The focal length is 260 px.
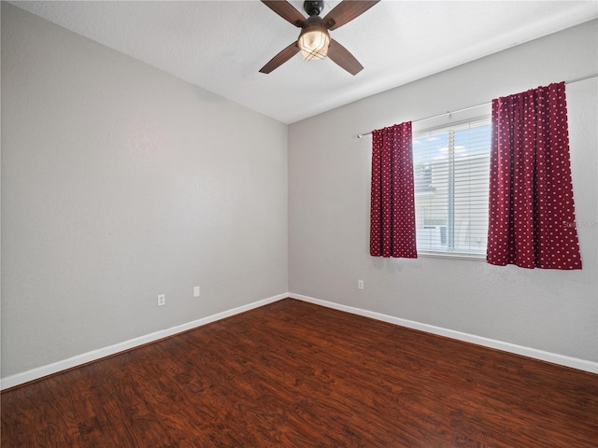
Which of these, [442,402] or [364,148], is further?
[364,148]

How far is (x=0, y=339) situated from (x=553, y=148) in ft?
14.4

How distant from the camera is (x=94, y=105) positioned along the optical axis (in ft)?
7.34

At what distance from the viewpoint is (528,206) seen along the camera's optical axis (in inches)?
84.4

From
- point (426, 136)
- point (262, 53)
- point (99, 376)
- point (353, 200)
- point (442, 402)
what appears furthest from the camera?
point (353, 200)

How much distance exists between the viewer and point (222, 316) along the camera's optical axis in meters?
3.20

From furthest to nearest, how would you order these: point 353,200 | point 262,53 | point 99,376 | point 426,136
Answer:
point 353,200
point 426,136
point 262,53
point 99,376

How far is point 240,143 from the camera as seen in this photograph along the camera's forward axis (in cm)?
343

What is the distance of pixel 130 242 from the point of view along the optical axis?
245cm

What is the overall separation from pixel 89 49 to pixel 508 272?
4161 millimetres

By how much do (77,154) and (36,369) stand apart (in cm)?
169

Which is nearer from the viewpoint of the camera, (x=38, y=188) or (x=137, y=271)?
(x=38, y=188)

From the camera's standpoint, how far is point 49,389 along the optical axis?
184cm

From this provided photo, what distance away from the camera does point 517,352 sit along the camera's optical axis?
2287 mm

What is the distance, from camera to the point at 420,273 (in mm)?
2846

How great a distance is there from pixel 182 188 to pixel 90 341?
162 cm

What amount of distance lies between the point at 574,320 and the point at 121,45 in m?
4.45

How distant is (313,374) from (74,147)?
2.68 m

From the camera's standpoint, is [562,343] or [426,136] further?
[426,136]

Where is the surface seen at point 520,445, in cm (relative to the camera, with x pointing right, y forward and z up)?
(117, 136, -117)

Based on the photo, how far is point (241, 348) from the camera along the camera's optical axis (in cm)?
244

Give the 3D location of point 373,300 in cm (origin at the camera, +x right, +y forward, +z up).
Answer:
(92, 320, -94)

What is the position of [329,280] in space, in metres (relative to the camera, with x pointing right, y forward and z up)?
(0.43, 3.62, -0.79)
